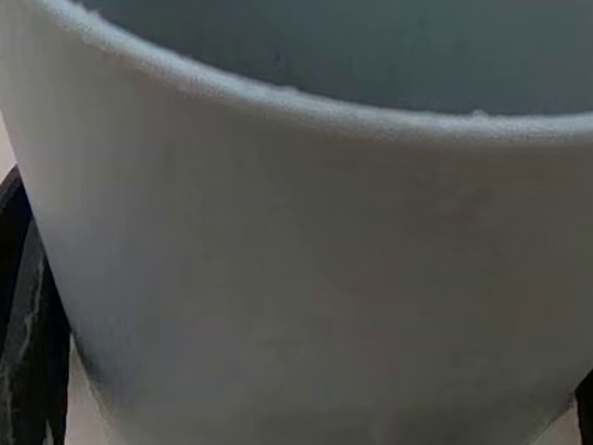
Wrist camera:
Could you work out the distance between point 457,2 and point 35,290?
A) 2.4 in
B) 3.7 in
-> A
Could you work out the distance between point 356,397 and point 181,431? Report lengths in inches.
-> 0.9 in
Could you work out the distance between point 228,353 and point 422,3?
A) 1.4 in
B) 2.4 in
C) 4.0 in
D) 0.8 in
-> B
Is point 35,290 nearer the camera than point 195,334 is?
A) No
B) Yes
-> A
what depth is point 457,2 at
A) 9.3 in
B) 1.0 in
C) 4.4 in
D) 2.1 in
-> C
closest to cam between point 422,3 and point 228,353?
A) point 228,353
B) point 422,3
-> A
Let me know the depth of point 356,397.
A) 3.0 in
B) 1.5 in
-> A
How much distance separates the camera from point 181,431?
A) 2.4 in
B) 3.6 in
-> B
